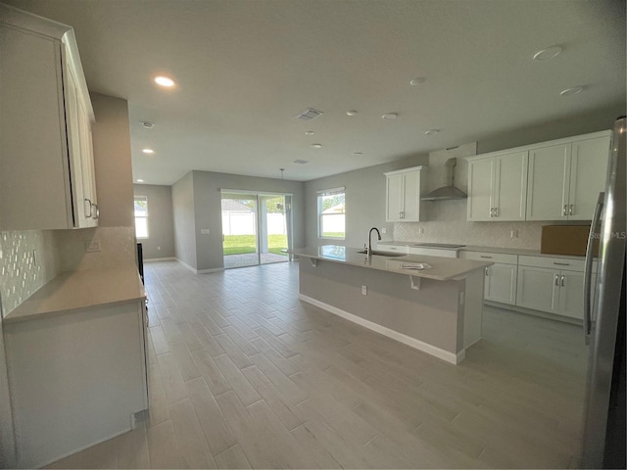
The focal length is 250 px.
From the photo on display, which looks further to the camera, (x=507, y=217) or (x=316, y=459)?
(x=507, y=217)

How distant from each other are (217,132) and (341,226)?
448cm

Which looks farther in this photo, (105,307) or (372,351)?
(372,351)

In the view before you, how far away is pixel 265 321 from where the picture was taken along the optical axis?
134 inches

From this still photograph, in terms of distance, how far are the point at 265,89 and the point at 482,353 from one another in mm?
3444

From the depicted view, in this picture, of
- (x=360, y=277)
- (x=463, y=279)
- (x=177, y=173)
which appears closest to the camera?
(x=463, y=279)

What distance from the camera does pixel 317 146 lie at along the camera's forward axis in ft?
14.7

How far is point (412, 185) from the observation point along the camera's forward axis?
4973 mm

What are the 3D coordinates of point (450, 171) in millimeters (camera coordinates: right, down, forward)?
(2522, -1166, 4617)

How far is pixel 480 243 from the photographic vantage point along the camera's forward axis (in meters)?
4.38

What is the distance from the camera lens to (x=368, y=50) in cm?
192

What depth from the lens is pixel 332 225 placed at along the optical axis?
7695mm

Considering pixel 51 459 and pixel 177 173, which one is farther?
pixel 177 173

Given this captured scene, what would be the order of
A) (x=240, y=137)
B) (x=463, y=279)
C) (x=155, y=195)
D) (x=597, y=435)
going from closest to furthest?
(x=597, y=435)
(x=463, y=279)
(x=240, y=137)
(x=155, y=195)

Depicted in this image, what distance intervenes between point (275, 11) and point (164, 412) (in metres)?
2.83

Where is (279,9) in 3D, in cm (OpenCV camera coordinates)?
(-21, -138, 153)

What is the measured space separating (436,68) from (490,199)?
2686 millimetres

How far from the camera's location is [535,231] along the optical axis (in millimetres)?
3807

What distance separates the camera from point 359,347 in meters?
2.71

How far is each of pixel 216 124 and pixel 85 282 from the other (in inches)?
92.8

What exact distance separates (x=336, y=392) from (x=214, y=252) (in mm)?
5660

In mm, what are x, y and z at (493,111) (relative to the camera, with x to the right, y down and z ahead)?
(2184, -1505, 3039)

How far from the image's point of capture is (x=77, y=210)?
1.48 metres
